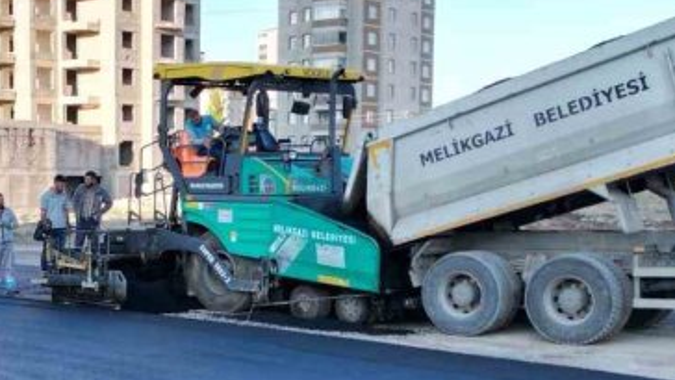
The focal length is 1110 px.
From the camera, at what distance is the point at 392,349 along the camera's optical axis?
11.0m

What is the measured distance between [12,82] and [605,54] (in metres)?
64.1

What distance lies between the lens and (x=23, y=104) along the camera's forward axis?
68718 mm

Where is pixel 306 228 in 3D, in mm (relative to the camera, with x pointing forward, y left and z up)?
(12991, 366, -450)

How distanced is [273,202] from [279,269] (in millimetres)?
796

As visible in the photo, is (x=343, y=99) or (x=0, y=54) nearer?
(x=343, y=99)

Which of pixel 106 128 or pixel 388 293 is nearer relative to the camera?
pixel 388 293

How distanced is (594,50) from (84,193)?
286 inches

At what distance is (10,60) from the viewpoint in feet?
228

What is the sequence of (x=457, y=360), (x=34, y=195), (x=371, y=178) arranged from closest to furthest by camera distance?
1. (x=457, y=360)
2. (x=371, y=178)
3. (x=34, y=195)

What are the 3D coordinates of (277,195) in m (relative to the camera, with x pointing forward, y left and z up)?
(13.37, 0.73, -0.07)

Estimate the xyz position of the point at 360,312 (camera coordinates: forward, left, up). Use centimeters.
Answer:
(1301, -25, -141)

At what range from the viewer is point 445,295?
1223cm

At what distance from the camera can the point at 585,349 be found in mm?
11147

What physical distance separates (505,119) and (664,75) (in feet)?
5.09

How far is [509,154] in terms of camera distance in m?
11.8

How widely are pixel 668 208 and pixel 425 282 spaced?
2.52 m

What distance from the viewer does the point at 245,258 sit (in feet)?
44.1

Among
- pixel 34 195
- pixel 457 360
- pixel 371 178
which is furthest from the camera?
pixel 34 195

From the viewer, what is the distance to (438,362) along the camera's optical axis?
1021cm

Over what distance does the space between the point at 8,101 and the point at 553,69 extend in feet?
206

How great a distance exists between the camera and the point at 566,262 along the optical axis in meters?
11.5

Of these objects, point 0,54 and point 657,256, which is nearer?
point 657,256
